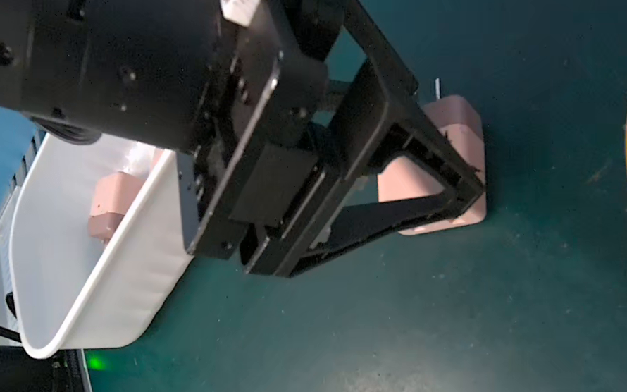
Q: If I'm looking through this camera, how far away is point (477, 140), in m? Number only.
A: 0.199
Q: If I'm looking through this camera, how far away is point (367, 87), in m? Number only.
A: 0.129
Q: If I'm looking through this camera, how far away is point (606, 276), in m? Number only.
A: 0.169
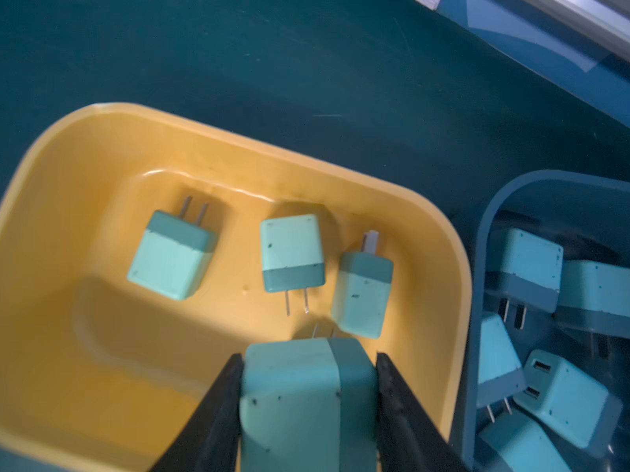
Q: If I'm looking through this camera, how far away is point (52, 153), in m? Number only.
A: 0.131
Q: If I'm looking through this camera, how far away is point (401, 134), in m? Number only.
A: 0.224
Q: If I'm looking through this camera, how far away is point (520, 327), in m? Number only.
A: 0.213
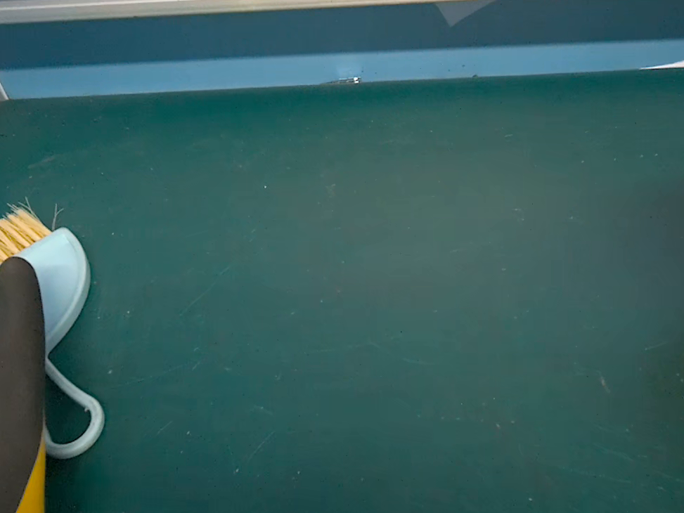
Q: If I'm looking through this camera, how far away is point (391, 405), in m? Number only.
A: 0.189
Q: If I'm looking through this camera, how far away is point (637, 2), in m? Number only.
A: 0.383
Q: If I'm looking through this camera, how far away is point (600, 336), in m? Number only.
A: 0.211
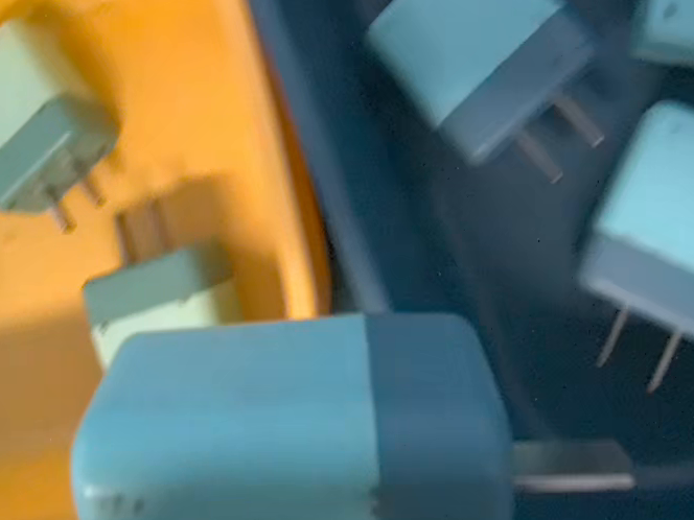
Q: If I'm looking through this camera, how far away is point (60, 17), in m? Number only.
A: 0.226
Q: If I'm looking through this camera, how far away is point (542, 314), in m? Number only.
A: 0.205
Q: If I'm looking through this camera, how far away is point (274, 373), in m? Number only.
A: 0.082
